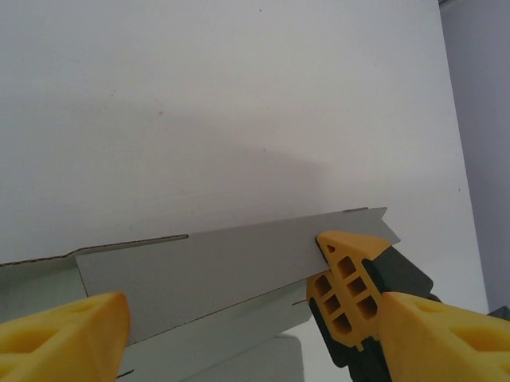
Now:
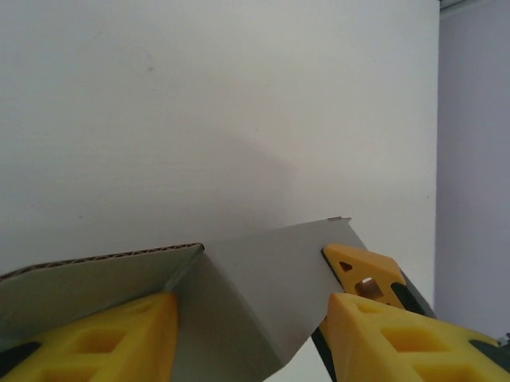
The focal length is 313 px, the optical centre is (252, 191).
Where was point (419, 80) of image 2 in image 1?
[428, 75]
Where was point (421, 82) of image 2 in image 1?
[430, 76]
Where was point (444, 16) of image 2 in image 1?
[443, 9]
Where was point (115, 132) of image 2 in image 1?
[136, 172]
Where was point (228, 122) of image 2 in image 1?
[236, 147]
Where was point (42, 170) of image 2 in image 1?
[79, 213]
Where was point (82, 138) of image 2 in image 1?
[109, 181]
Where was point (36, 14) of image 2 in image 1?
[63, 87]
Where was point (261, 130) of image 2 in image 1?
[270, 150]
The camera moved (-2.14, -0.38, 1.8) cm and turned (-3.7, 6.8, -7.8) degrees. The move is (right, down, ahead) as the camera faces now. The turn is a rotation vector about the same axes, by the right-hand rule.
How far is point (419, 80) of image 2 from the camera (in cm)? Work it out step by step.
Same point in image 1: (428, 75)
Lens distortion: small
Corrected for the turn = (428, 75) rotated by (3.7, -6.8, 7.8) degrees = (400, 81)
Parallax in x = 400 - 419 = -19 px
Pixels from centre = 400 - 252 = 148 px
Depth = (focal length × move right - pixels from centre × move ahead) / parallax = (313 × (-2.14) - 148 × 1.8) / (-19) = (-669.82 - 266.4) / (-19) = -936.22 / (-19) = 49.3 cm
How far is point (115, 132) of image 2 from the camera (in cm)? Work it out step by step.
Same point in image 1: (136, 172)
Lens distortion: small
Corrected for the turn = (136, 172) rotated by (3.7, -6.8, 7.8) degrees = (96, 131)
Parallax in x = 96 - 115 = -19 px
Pixels from centre = 96 - 252 = -156 px
Depth = (focal length × move right - pixels from centre × move ahead) / parallax = (313 × (-2.14) - (-156) × 1.8) / (-19) = (-669.82 - (-280.8)) / (-19) = -389.02 / (-19) = 20.5 cm
